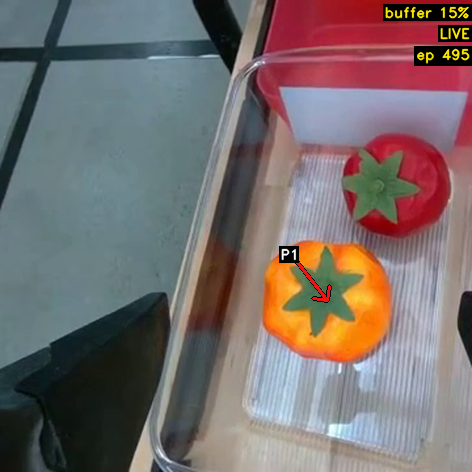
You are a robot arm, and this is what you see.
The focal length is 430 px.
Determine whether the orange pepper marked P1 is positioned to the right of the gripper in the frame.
Yep.
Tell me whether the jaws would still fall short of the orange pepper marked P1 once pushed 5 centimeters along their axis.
Yep.
